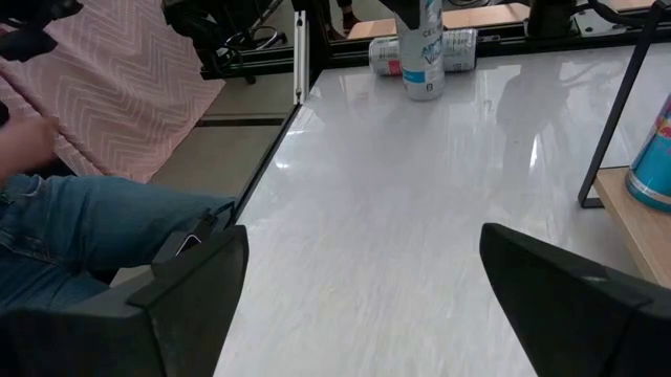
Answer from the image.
Given the gripper's current pointing direction, how far ahead of the fingertips is the light-brown shelf board seen at (644, 223)? Answer in a sentence.
Moving straight along its axis, the tool tip reaches the level of the light-brown shelf board seen at (644, 223) after 12.8cm.

how much distance between gripper fingers and the white canned beverage seen at (420, 42)
Answer in a sentence.
Measured from the fingertips, the white canned beverage seen at (420, 42) is 39.4cm away.

The light-brown shelf board seen at (644, 223) is to the right of the end effector, true?
Yep

